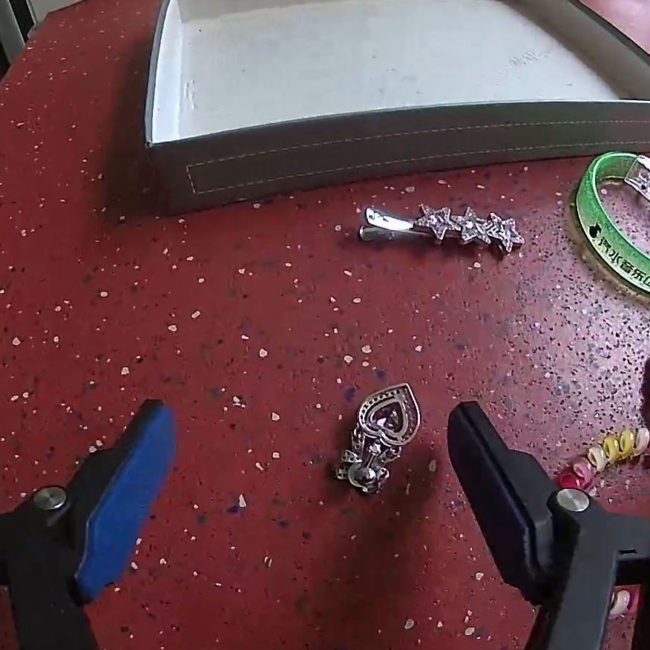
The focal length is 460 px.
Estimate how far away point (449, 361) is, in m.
0.14
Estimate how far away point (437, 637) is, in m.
0.09
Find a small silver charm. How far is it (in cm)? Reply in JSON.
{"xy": [388, 416], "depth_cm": 13.0}
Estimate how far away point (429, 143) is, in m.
0.17
